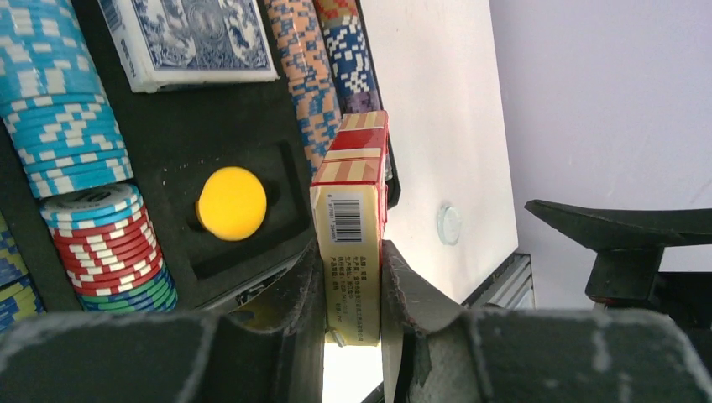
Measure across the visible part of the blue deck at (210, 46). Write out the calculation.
Physical span ≈ 8.9 cm
Edge pixels: (115, 46), (268, 46)
Span in pixels = 268 - 115 = 153 px
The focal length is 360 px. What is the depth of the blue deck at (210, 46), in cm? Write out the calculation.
Depth = focal length × physical span / span in pixels = 360 × 8.9 / 153 = 20.9 cm
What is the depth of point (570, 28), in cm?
66.0
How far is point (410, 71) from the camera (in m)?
0.474
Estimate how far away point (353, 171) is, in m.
0.113
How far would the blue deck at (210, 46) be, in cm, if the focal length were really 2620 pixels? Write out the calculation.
Depth = focal length × physical span / span in pixels = 2620 × 8.9 / 153 = 152.4 cm
